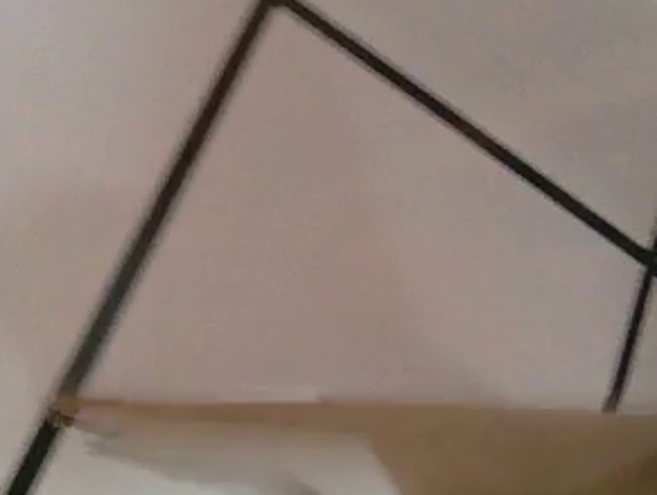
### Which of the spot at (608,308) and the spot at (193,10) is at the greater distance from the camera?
the spot at (608,308)

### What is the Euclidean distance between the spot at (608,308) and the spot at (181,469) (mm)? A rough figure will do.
97 mm

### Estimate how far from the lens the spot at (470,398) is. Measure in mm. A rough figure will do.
168 mm

